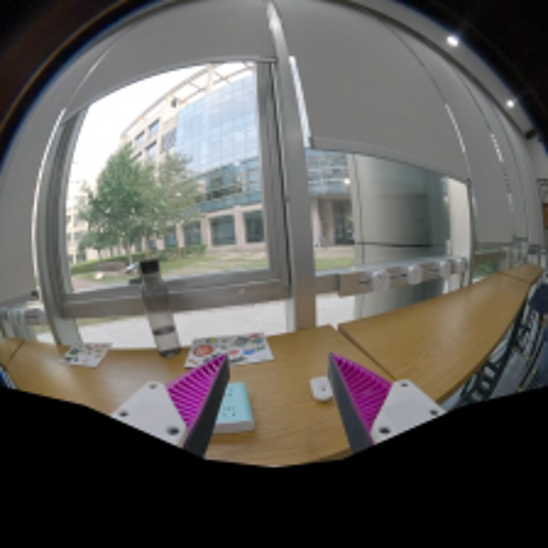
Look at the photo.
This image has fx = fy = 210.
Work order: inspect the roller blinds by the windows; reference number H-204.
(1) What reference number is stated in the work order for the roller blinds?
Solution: The stated reference number is H-204.
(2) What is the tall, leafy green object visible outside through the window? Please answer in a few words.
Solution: A tree.
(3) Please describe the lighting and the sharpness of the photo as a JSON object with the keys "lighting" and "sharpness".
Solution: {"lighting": "daylight through the windows, with some ceiling lights", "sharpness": "somewhat soft, with low detail"}
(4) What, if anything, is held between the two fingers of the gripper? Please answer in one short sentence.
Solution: The gripper is not holding anything between its fingers.
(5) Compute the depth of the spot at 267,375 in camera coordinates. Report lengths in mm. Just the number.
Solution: 407
